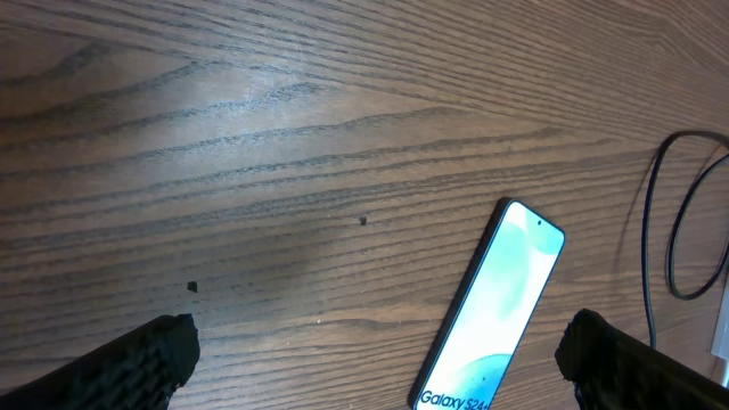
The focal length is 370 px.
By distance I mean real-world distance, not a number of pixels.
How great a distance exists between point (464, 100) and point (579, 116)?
115mm

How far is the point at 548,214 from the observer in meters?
0.280

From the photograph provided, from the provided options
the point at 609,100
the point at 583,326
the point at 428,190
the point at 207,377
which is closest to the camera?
the point at 583,326

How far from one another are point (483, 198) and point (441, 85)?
7.9 cm

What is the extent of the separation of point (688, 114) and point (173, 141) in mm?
444

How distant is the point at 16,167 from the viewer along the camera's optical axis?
0.130 m

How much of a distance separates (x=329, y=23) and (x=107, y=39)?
0.091 metres

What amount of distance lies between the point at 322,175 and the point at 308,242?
34 mm

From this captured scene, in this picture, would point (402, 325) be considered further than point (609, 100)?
No

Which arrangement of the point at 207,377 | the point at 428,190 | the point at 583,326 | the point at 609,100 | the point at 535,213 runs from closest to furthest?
1. the point at 583,326
2. the point at 207,377
3. the point at 428,190
4. the point at 535,213
5. the point at 609,100

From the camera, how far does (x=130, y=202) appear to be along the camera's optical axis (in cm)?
14.9

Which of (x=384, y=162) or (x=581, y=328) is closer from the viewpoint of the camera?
(x=581, y=328)

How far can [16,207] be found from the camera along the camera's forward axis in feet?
0.435

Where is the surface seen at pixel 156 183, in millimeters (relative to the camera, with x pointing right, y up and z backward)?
(-86, 9, -152)

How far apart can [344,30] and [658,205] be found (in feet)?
1.175

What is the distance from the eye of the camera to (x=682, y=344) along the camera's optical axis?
453 mm

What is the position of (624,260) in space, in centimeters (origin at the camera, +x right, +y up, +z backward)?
(24.5, -5.1, -34.7)

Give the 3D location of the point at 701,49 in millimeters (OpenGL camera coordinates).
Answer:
(312, 146, -341)

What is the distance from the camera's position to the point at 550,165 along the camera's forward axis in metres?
0.270

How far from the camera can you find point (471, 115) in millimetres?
225

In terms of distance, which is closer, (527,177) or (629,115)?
(527,177)

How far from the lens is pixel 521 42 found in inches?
9.19

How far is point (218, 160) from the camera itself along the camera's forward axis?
162 mm
